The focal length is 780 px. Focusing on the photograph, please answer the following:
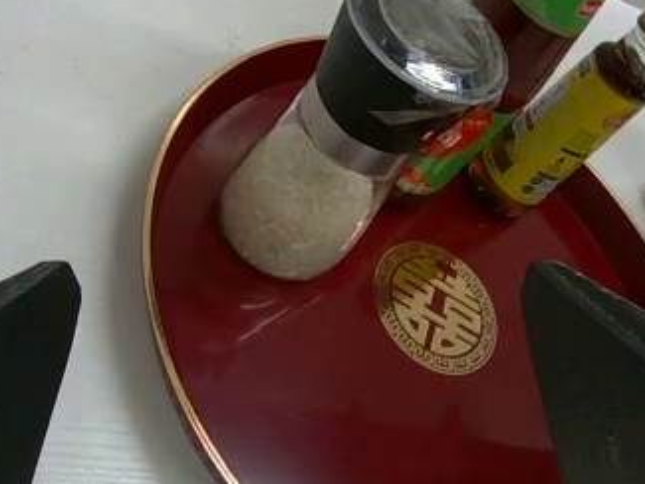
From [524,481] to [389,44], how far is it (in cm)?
20.9

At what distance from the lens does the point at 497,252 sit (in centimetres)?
41.6

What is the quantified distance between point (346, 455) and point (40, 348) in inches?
7.91

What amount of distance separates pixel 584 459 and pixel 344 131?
0.560 ft

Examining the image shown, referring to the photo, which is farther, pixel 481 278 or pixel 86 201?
pixel 481 278

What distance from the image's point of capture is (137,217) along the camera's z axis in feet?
1.071

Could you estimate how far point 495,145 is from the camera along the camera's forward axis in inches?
16.16

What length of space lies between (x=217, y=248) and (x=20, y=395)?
0.210 meters

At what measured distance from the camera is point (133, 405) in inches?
11.28

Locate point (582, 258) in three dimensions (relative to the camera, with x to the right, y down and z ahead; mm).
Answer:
(150, 9, 448)

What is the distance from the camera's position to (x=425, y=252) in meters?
0.391

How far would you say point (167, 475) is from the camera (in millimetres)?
280

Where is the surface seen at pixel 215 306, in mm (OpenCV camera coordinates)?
(-44, 26, 318)

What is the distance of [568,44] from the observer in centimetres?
31.4

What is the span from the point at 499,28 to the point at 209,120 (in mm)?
138

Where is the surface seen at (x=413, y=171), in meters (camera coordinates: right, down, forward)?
(0.044, -0.034, 0.374)

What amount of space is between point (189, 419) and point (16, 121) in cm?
15.0

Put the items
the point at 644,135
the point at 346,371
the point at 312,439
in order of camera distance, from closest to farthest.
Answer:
the point at 312,439 < the point at 346,371 < the point at 644,135

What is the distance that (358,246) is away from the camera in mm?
372

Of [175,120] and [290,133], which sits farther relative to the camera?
[175,120]

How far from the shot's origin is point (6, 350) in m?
0.118

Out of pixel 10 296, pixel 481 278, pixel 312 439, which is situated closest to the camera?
pixel 10 296

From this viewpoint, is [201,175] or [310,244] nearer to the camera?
[310,244]
